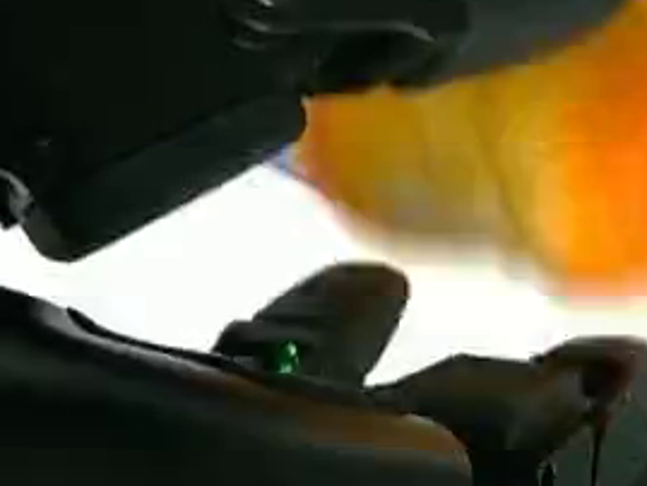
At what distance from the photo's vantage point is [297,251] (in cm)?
34.9

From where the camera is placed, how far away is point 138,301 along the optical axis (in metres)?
0.369

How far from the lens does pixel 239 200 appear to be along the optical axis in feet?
1.041

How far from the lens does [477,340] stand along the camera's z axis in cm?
44.5
